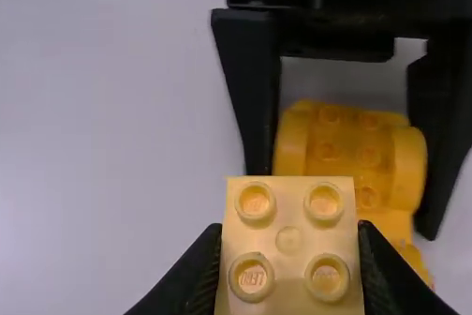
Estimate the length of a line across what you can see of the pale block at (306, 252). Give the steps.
Real size ≈ 3.2 cm
Edge pixels: (221, 252), (359, 252)
Size in pixels = 359 − 221 = 138 px
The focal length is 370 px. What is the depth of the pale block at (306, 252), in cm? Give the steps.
Distance = focal length × real size / size in pixels = 370 × 3.2 / 138 = 8.6 cm
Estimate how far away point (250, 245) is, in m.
0.084
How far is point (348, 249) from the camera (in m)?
0.084
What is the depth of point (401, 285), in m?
0.062
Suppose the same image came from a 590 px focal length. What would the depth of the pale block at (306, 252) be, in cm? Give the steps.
Distance = focal length × real size / size in pixels = 590 × 3.2 / 138 = 13.7 cm
